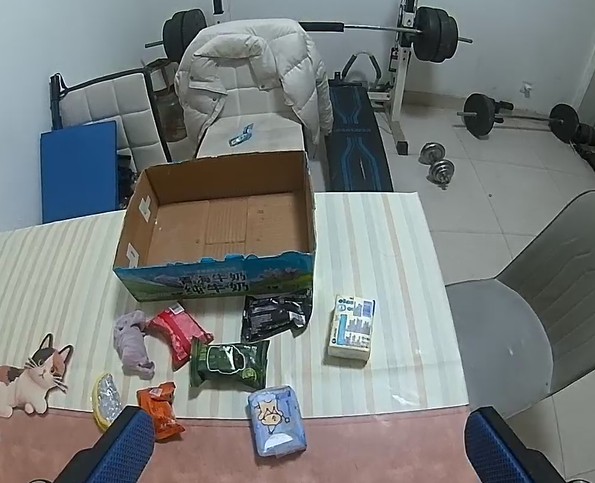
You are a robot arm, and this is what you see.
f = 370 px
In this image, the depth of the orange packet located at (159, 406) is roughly 49 centimeters.
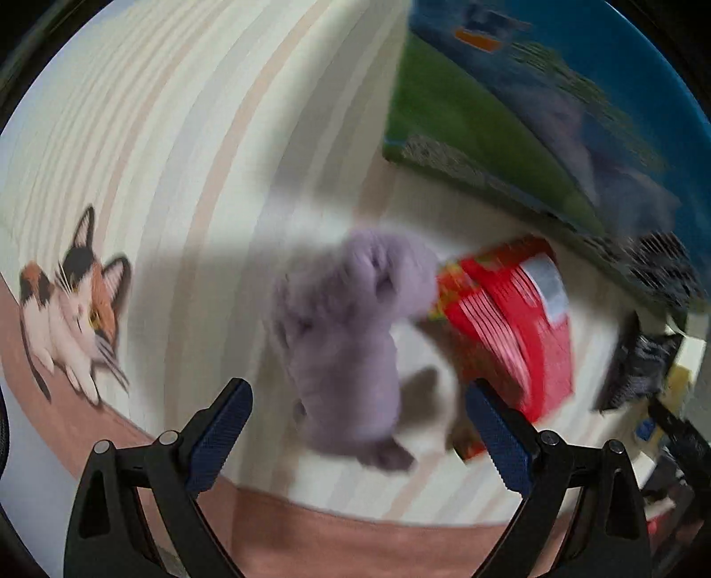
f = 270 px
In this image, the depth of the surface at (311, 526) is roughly 15 centimeters.
